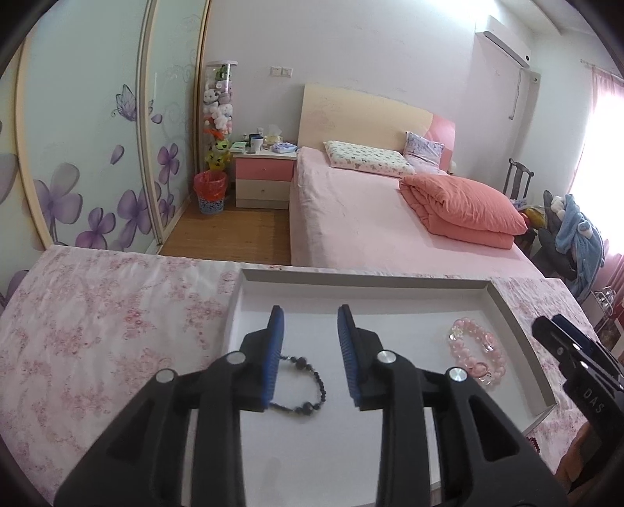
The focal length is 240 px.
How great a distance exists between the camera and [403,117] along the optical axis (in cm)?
174.7

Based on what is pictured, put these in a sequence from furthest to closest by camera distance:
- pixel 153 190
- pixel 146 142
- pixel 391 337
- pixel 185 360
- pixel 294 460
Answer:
1. pixel 153 190
2. pixel 146 142
3. pixel 391 337
4. pixel 185 360
5. pixel 294 460

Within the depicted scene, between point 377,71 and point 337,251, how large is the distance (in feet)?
5.756

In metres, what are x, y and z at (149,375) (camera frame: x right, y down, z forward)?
(-0.137, 0.103, 0.149)

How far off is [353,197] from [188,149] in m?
1.386

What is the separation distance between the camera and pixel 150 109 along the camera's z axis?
36.29 inches

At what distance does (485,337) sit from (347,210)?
939mm

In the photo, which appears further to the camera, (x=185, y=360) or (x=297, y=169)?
(x=297, y=169)

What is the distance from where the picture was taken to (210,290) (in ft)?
0.782

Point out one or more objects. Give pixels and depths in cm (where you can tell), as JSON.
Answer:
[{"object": "shallow white tray", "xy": [511, 324], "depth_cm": 21.6}, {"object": "black bead bracelet", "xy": [308, 384]}, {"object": "dark red bead string", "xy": [532, 443]}, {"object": "bed", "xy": [371, 218], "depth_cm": 107.7}]

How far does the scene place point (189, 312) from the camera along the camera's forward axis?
8.34 inches

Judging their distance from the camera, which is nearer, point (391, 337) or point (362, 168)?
point (391, 337)

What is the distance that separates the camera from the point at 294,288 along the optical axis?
0.237 m

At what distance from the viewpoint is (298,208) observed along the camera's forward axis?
131.7 centimetres

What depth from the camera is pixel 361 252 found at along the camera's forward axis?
86.8 centimetres

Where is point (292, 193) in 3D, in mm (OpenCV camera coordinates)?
(-128, -420, 1613)

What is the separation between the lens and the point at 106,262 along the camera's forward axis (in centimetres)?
23.6

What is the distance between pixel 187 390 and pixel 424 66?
8.194 feet
